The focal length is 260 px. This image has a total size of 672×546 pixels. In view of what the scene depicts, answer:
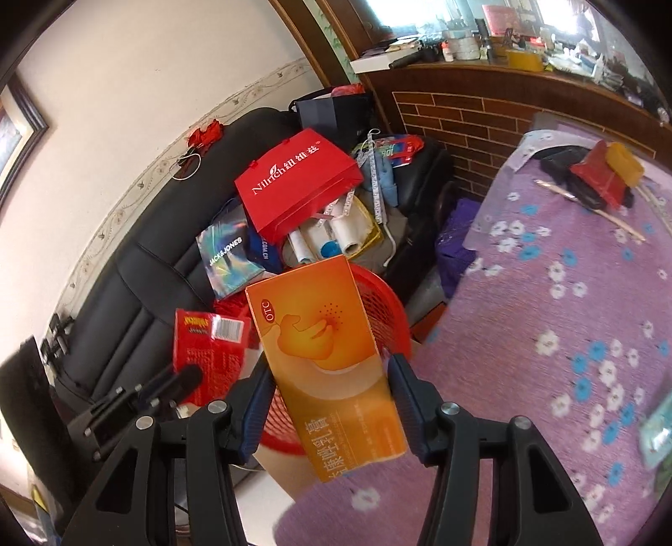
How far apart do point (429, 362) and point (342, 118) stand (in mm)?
929

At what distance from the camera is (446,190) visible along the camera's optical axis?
0.849m

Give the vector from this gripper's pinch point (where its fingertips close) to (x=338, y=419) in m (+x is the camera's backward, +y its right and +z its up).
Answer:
(0.029, 0.002, -0.019)

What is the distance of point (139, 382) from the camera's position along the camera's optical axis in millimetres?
819

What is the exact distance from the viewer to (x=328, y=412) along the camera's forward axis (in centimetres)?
10.1

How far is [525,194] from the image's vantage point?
0.254 meters

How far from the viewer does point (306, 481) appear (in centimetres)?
32.4

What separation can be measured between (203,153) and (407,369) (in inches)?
43.73

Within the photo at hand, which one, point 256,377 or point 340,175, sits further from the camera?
point 340,175

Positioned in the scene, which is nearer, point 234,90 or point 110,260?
point 110,260

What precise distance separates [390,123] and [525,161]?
860 mm

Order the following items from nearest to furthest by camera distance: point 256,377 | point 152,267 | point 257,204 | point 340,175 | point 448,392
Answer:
point 256,377 → point 448,392 → point 340,175 → point 257,204 → point 152,267

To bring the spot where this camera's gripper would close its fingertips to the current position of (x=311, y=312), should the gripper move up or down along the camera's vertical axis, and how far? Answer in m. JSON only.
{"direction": "up", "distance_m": 0.027}

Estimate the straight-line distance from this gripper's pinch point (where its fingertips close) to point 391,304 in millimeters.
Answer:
118

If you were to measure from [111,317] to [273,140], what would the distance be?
3.262 feet

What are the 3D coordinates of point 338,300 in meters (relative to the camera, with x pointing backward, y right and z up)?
(-0.108, 0.003, -0.004)

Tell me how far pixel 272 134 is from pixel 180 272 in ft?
2.213

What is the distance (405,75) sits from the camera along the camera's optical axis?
2.114 feet

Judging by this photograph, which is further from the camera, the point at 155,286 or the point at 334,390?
the point at 155,286

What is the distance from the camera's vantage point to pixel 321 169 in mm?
702

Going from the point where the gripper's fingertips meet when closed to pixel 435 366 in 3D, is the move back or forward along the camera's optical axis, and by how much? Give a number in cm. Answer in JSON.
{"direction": "forward", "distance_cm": 8.3}

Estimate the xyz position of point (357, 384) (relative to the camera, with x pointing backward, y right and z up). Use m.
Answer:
(-0.104, 0.011, -0.040)

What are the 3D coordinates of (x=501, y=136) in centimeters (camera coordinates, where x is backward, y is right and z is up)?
(-57.1, 53.3, 48.3)

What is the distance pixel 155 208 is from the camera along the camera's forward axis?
0.817 m

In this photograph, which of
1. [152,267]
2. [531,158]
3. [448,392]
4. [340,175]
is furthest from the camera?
[152,267]

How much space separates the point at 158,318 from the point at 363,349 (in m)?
1.030

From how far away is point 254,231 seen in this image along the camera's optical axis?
0.817m
